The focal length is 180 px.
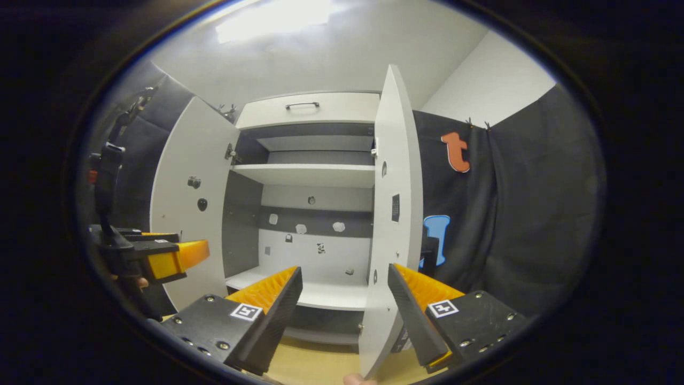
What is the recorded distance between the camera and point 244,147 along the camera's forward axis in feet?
1.632

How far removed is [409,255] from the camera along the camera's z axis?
164 millimetres

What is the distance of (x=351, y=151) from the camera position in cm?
64.9

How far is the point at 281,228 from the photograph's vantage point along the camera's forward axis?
24.66 inches

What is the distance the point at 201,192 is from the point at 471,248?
1.159 meters

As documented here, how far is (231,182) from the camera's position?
458mm

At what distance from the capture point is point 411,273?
11.8 centimetres

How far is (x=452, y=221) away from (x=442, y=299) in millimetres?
806

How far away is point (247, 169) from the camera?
450 mm

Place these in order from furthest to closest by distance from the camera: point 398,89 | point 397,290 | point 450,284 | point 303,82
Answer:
1. point 303,82
2. point 450,284
3. point 398,89
4. point 397,290

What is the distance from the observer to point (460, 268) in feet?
2.209

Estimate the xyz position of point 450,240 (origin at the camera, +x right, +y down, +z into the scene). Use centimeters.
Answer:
(55.0, 25.5, 70.0)

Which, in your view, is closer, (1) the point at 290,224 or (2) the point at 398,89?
(2) the point at 398,89

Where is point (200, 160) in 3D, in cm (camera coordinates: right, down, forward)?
(-35.7, -10.3, 31.3)

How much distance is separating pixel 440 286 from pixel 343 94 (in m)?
0.602

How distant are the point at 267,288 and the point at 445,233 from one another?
2.767 ft

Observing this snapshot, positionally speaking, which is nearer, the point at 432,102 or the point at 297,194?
the point at 297,194

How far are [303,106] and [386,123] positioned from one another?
311 millimetres

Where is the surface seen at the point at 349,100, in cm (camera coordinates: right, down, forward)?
(2.6, -35.2, 46.6)

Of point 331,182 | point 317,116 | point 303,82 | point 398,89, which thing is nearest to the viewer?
point 398,89

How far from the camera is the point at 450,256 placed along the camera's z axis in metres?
0.691

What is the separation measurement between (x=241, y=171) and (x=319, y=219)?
339 millimetres
